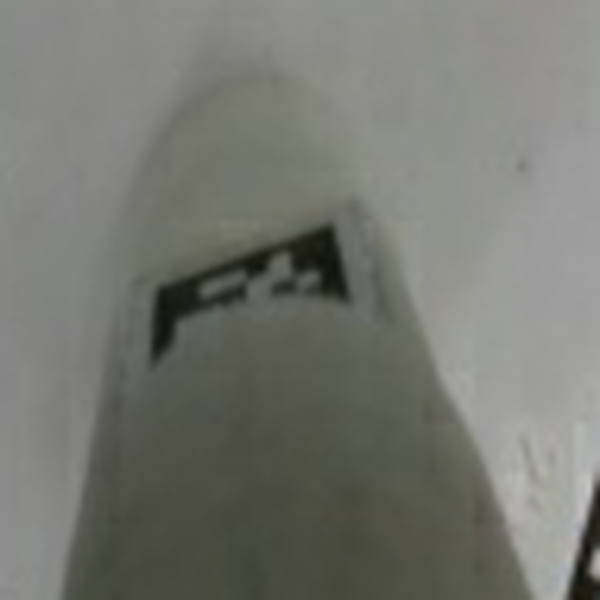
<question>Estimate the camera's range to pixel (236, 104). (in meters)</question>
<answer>Close to 0.133m.</answer>
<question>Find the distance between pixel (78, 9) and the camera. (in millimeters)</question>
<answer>About 129mm.</answer>
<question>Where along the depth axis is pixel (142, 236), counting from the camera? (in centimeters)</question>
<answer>I'd say 13.4cm.</answer>
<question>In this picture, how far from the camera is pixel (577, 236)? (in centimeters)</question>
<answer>Somewhere near 14.1cm.</answer>
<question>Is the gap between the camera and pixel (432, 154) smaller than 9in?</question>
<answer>yes</answer>
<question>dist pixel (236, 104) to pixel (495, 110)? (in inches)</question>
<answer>Roughly 1.4in.</answer>
